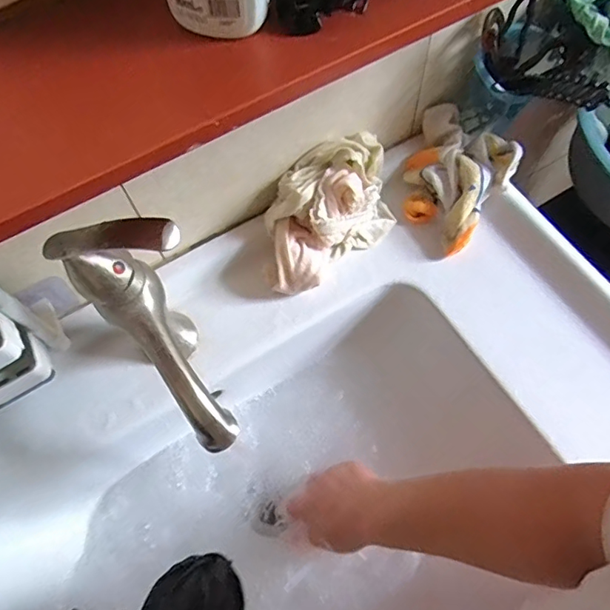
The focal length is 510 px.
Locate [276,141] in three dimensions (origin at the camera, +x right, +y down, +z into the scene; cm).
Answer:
(-2.6, -14.7, 45.2)

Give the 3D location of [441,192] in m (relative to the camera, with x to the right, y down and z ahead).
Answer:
(0.142, -0.117, 0.524)

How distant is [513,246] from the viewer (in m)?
0.522

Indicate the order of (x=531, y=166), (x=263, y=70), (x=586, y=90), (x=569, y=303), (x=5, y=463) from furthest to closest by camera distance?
(x=531, y=166) > (x=569, y=303) > (x=5, y=463) > (x=586, y=90) > (x=263, y=70)

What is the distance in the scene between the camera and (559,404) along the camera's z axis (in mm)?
466

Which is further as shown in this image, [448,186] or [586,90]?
[448,186]

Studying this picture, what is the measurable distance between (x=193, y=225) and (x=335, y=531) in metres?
0.316

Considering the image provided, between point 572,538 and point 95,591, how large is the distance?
419mm

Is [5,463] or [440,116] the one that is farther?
[440,116]

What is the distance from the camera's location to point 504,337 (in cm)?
49.2

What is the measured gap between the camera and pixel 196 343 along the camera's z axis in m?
0.494

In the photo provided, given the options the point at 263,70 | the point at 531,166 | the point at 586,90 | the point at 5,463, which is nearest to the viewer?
the point at 263,70

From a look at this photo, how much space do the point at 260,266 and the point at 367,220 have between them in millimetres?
121

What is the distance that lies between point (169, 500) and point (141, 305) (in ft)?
0.797

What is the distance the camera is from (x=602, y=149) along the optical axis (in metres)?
0.564

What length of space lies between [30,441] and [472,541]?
384 millimetres

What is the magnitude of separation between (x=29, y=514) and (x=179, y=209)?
316 millimetres

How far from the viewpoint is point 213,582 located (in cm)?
36.5

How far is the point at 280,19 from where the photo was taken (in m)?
0.252

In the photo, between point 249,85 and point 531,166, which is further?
point 531,166

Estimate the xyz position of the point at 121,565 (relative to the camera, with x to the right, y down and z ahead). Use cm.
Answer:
(-18.0, 25.5, 49.5)

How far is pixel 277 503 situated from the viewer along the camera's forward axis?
0.522 meters

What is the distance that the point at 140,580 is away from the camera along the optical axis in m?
0.486
